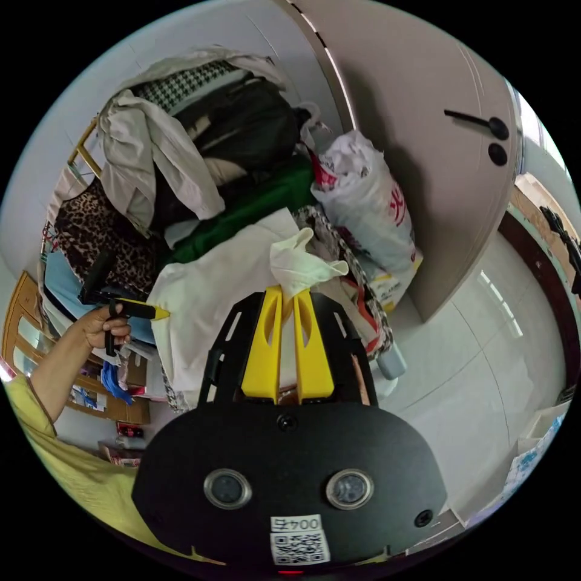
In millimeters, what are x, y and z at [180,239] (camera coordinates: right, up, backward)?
(-335, 161, -422)

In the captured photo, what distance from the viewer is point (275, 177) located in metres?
0.38

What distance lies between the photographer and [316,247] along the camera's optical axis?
375 millimetres

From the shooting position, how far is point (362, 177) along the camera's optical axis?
0.985ft

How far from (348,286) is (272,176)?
0.34 m

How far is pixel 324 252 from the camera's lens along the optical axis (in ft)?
1.20

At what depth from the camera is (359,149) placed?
0.30 meters

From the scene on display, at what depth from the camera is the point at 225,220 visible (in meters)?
0.40

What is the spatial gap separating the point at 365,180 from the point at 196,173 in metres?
0.38

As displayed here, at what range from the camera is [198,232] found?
41.6 cm

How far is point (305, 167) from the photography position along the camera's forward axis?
369mm

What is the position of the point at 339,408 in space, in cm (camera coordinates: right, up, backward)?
(1.6, -3.8, -4.7)

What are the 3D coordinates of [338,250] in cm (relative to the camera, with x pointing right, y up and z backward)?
(8.9, 8.3, -30.8)

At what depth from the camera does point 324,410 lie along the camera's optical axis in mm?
47
